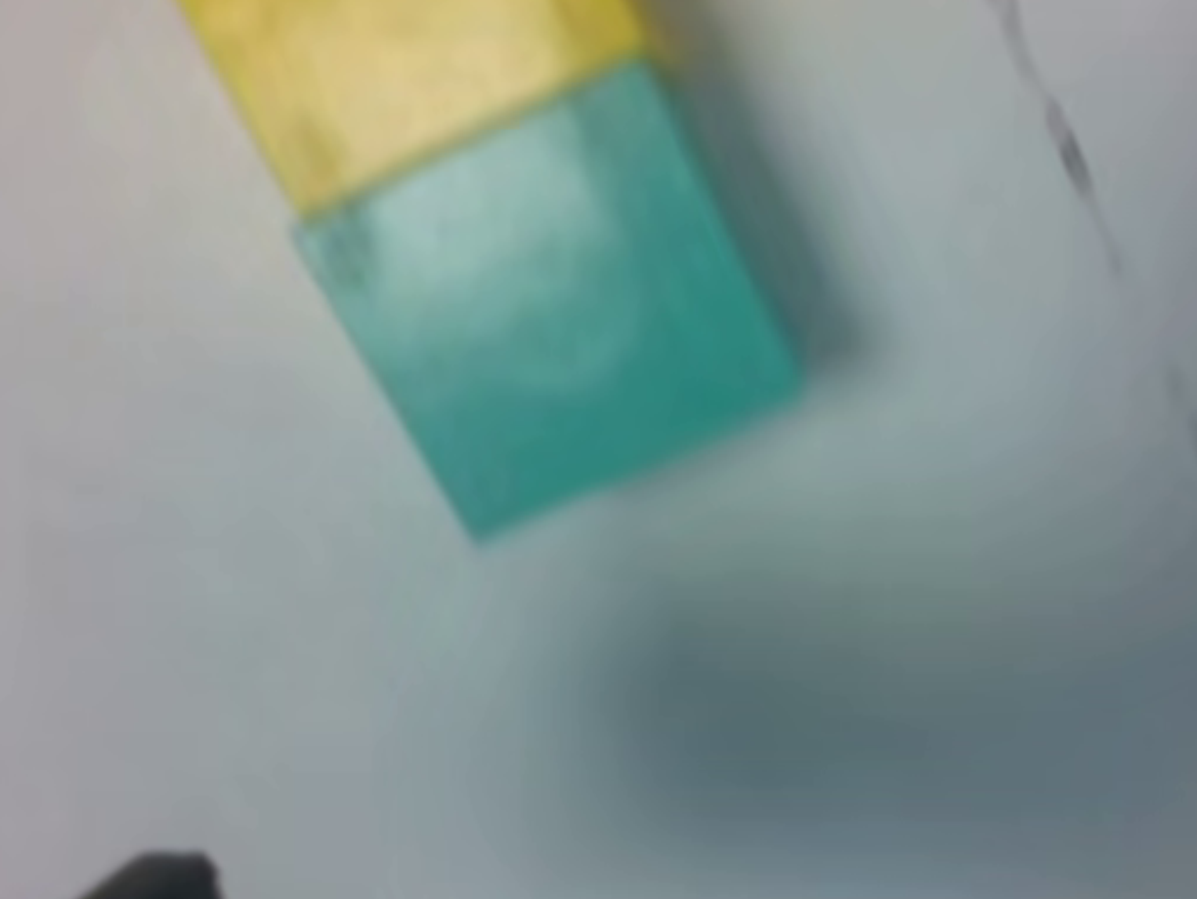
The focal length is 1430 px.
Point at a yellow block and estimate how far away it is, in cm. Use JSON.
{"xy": [358, 78], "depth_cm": 14.0}
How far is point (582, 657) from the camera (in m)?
0.19
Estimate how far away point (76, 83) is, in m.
0.18
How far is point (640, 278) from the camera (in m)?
0.14
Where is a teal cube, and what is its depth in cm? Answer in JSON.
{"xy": [546, 297], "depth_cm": 14.4}
